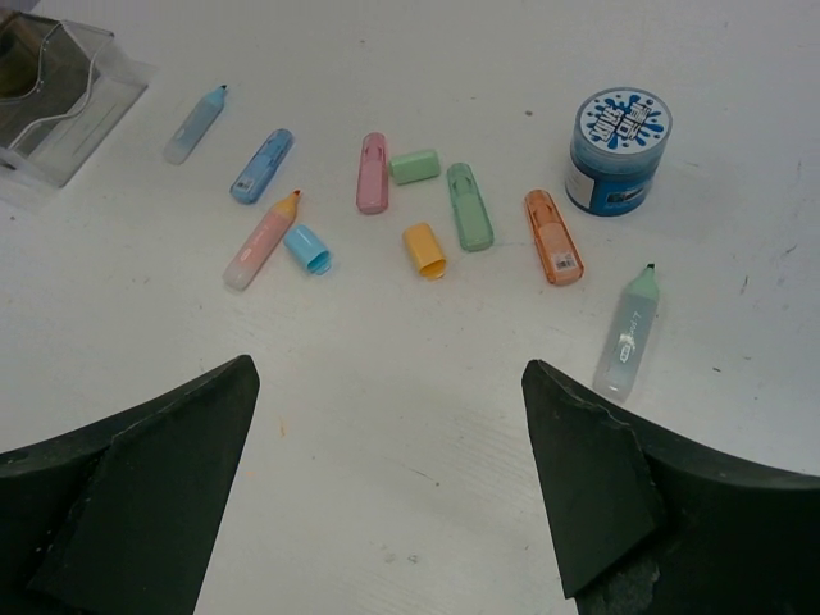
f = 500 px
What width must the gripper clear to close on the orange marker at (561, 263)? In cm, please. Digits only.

2.5

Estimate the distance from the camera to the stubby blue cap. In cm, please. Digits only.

41.2

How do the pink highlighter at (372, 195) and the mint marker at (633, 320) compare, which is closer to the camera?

mint marker

